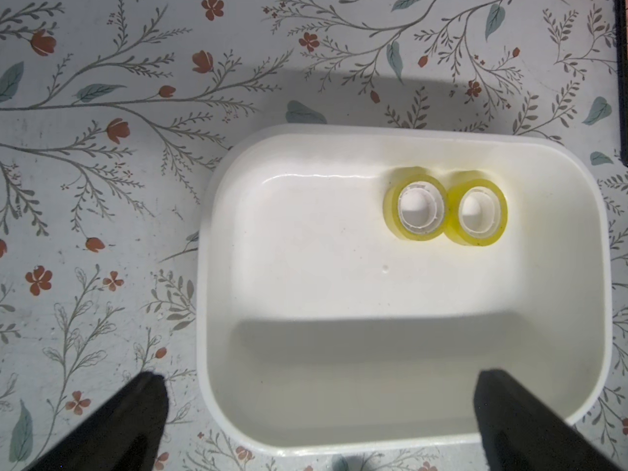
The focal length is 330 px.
The lateral move that lines the hand up with the yellow-tinted tape roll seen at [456, 231] is 103 mm right.
In the pointing direction, the distance still to close between the jaws and the yellow-tinted tape roll seen at [456, 231] is 145 mm.
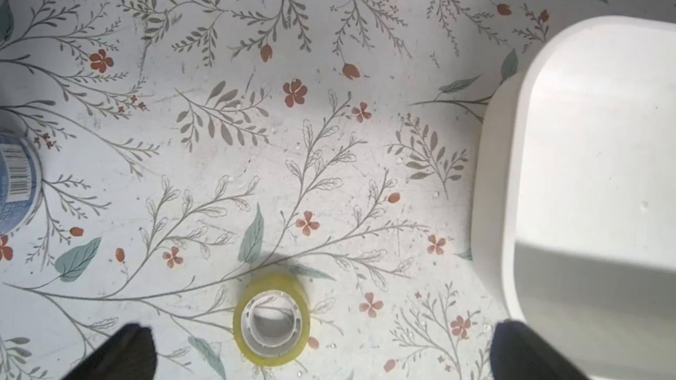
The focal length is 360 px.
The lateral move that lines the hand up with the yellow-tinted tape roll seen at [270, 352] is 28 mm left.
In the pointing direction, the distance still to close between the jaws and the yellow-tinted tape roll seen at [270, 352] is 74 mm.
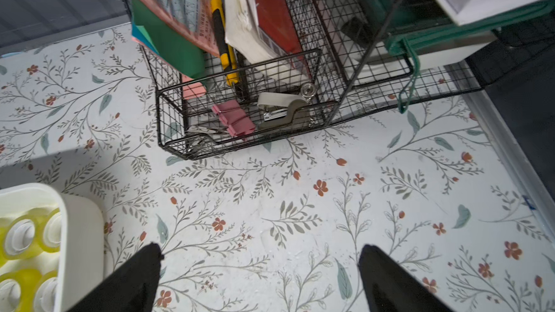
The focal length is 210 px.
The lateral move that lines the hand up with the yellow-tinted tape roll seen at [13, 286] is 293 mm left.
In the pointing direction, the distance still to close between the jaws and the yellow roll seen at [49, 230] is 110 mm.
